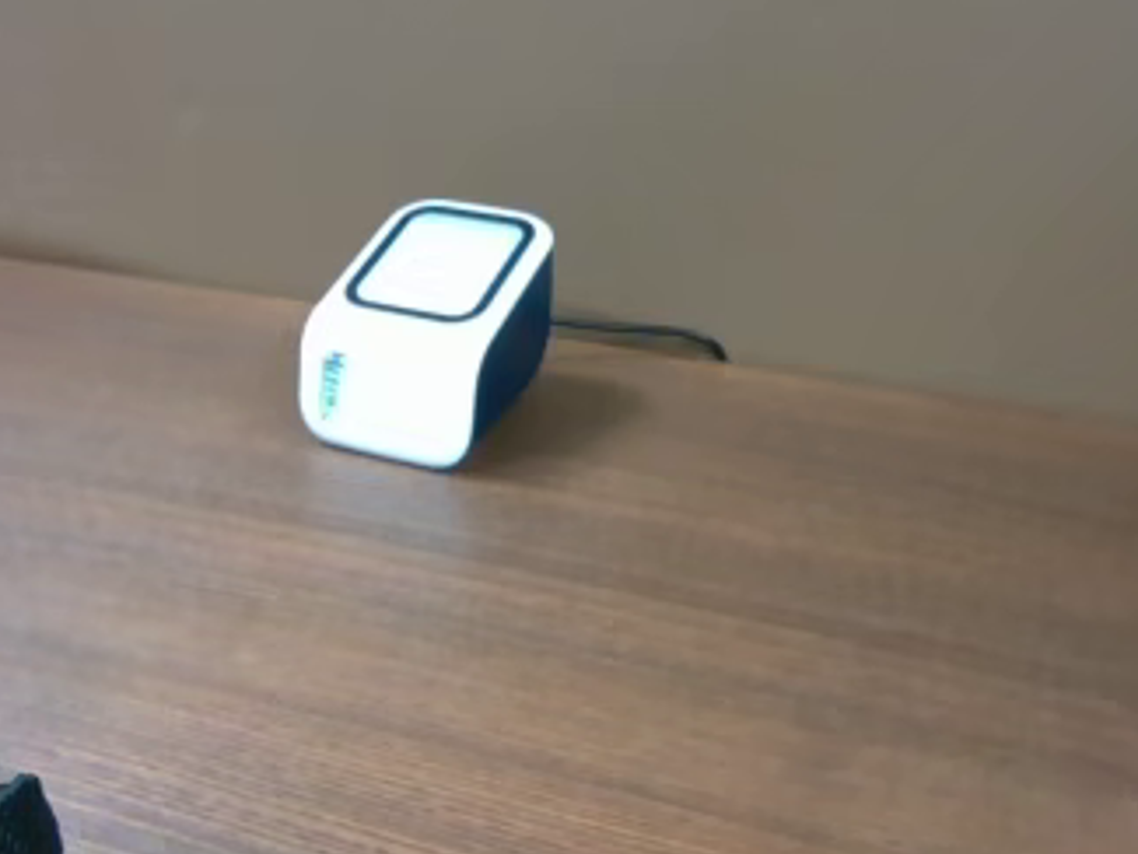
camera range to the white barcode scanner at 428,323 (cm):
50.3
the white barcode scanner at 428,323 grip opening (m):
0.108
